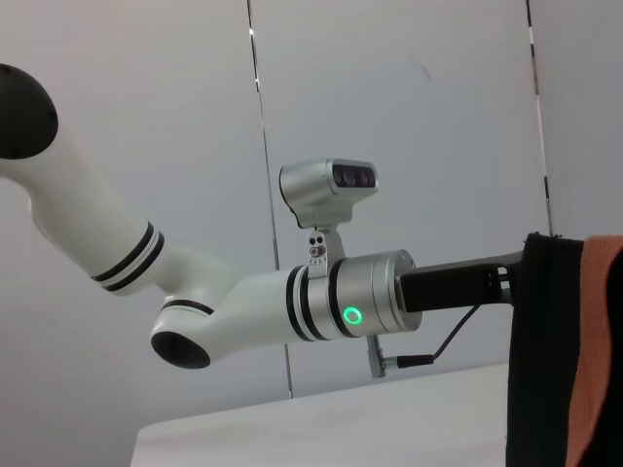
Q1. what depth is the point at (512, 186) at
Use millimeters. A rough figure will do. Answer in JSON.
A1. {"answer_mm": 874}

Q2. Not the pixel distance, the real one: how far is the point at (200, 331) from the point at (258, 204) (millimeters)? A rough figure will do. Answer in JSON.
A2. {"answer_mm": 355}

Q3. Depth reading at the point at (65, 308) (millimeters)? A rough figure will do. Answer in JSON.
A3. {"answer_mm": 765}

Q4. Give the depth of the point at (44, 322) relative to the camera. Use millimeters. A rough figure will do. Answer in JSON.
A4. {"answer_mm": 761}

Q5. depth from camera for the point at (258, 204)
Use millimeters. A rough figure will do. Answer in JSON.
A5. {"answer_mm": 813}

